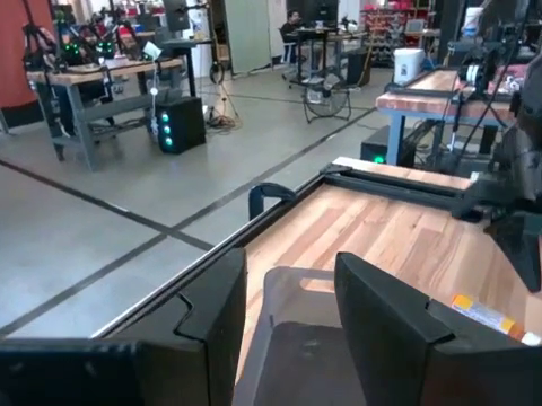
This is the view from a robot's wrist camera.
In the tool frame, the grey translucent bin @ (298,370)'s up/down displacement from the approach line is 255 millimetres down.
The remaining forward travel before the fingers are even with the grey translucent bin @ (298,370) is 222 millimetres.
Compared with the fingertips, the grey translucent bin @ (298,370) sits off to the side by 27 millimetres right.
